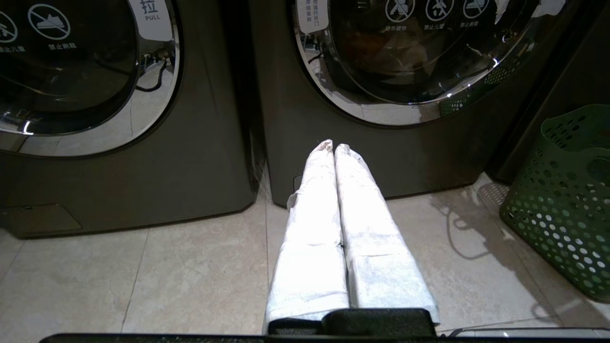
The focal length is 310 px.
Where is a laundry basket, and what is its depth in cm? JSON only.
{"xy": [555, 206], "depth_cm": 72.2}
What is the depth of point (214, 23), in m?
0.570
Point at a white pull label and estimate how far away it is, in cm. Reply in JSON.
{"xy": [151, 15], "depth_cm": 52.3}
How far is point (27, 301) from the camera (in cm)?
77.2
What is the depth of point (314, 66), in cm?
61.9
